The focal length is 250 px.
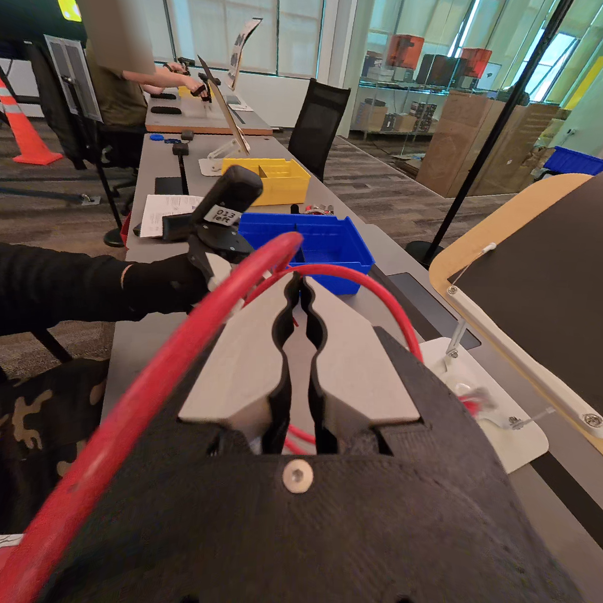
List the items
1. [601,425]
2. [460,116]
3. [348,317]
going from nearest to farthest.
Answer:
[348,317] < [601,425] < [460,116]

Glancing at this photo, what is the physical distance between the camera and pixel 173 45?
11.836ft

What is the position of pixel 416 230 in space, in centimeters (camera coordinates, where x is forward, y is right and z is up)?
(241.6, 110.2, 68.2)

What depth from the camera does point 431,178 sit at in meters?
3.187

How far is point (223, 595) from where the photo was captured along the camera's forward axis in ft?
0.120

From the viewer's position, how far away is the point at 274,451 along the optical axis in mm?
348

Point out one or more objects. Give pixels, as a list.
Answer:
- red cord (182,329)

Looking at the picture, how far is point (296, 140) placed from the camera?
168.2 centimetres

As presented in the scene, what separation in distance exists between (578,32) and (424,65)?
1914mm

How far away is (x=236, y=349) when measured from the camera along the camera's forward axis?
3.29 inches

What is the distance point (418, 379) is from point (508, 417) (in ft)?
1.597

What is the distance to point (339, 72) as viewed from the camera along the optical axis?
4.163 m

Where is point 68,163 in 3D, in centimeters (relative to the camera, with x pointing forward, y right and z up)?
(270.8, -249.6, 147.4)

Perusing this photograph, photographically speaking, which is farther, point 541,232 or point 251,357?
point 541,232

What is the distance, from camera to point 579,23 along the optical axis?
3.238m

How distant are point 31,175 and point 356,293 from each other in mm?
3525

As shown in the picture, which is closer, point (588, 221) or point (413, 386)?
point (413, 386)

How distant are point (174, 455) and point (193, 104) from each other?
2.654 m
